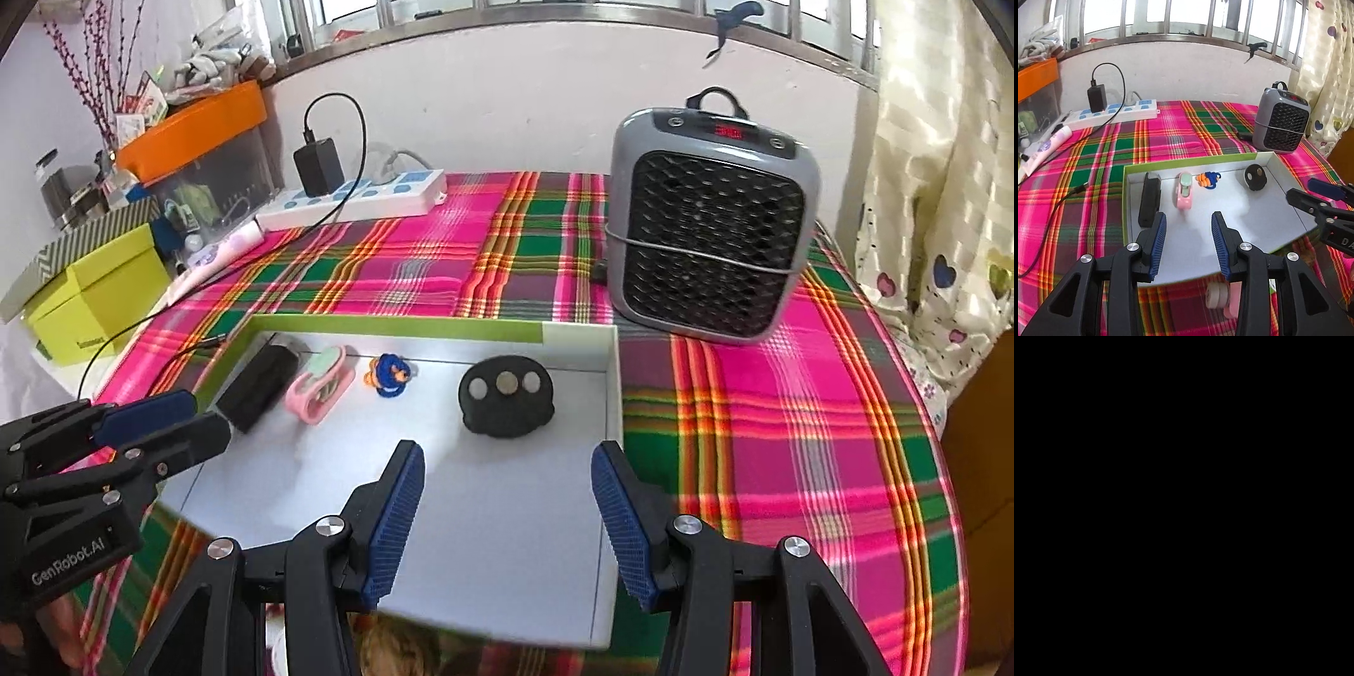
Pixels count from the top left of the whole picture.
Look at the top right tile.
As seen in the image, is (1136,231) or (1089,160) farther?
(1089,160)

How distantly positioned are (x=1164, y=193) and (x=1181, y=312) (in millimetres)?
150

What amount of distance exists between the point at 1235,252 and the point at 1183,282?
0.097 metres

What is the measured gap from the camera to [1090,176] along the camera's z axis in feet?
0.731

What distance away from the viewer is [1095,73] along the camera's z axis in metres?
0.389

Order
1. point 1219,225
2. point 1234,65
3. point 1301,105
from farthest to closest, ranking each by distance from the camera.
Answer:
point 1234,65, point 1301,105, point 1219,225

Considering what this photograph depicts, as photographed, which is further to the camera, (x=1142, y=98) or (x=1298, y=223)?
(x=1142, y=98)

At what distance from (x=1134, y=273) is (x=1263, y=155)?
9.77 inches

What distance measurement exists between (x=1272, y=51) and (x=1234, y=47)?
186 millimetres

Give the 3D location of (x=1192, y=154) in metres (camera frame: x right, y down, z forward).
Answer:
(0.011, -0.024, 0.276)

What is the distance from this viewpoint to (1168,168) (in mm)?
214

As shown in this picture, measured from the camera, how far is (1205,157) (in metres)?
0.217

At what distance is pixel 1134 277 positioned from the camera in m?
0.061

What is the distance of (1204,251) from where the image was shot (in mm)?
157

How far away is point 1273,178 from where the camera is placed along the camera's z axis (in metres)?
0.245

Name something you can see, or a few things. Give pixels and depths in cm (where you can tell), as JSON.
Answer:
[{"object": "cable", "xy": [1067, 196]}, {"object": "tube", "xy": [1046, 147]}, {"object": "grey heater", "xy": [1282, 124], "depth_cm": 24.7}, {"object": "black bar", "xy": [1148, 200], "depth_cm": 17.0}, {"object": "charger", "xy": [1116, 114], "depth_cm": 33.3}]

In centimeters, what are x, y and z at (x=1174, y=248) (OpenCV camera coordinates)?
(-1.3, 8.8, 15.7)

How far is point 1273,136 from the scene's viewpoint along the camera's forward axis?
0.869 ft
